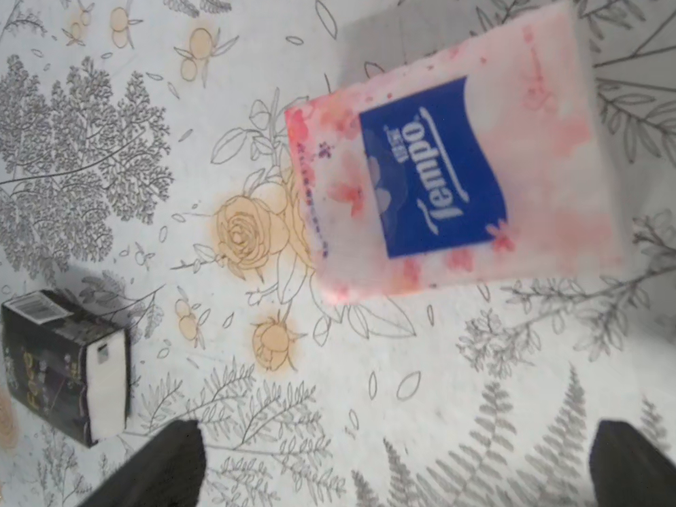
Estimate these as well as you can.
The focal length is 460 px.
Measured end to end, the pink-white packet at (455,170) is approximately 7.1cm.
